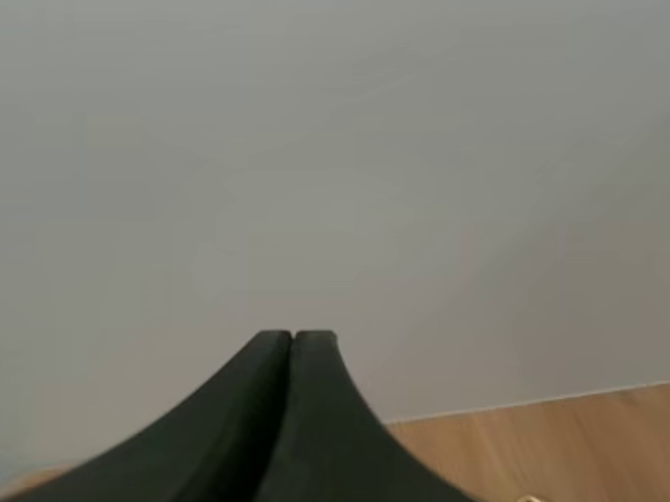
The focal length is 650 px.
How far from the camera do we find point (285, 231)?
464 mm

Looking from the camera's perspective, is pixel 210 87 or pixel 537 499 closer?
pixel 210 87

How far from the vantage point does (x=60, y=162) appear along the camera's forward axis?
16.63 inches

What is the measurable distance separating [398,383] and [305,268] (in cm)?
14.6

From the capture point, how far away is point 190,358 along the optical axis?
534 mm

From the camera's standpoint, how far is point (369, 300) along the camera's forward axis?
50.5 centimetres

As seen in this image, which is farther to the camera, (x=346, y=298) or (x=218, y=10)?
(x=346, y=298)

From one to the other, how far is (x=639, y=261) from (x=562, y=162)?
116 mm

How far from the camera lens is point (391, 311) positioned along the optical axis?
1.681 feet

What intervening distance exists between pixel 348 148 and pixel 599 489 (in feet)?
0.996

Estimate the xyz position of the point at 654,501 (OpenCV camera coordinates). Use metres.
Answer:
(0.223, 0.175, 0.455)

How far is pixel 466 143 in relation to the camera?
429 millimetres

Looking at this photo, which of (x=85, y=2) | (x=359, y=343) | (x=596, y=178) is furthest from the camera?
(x=359, y=343)

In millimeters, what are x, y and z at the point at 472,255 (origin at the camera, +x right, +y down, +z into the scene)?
(103, 3, 483)

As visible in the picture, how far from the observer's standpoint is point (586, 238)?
1.564ft

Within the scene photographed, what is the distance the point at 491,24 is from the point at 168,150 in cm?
22.0

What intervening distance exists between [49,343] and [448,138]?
0.345 m

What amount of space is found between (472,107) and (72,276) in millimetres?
310

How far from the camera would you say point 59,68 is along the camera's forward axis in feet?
1.266

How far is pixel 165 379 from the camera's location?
548 mm

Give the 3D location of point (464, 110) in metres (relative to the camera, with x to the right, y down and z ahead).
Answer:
(0.085, -0.092, 0.415)

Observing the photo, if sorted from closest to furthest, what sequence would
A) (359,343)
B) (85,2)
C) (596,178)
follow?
(85,2) < (596,178) < (359,343)
